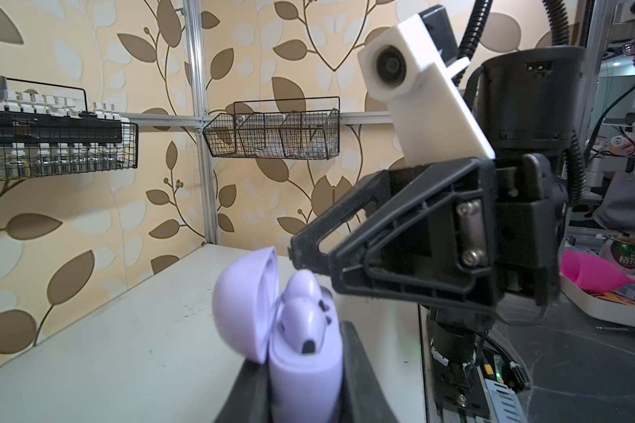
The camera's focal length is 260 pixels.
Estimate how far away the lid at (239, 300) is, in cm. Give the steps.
Real size ≈ 1.9 cm
Endpoints: (213, 295), (275, 307)
Apparent size = √((275 - 213)² + (307 - 295)²) = 63 px
Distance from the camera = focal length · real size / apparent size = 260 · 1.9 / 63 = 7.8 cm
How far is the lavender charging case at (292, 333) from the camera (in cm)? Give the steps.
Real size ≈ 2.7 cm
Endpoints: (251, 360), (334, 308)
Apparent size = √((334 - 251)² + (360 - 308)²) = 98 px
Distance from the camera = focal length · real size / apparent size = 260 · 2.7 / 98 = 7.2 cm
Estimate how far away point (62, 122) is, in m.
0.421
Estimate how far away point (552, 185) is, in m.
0.118
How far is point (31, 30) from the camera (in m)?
0.504
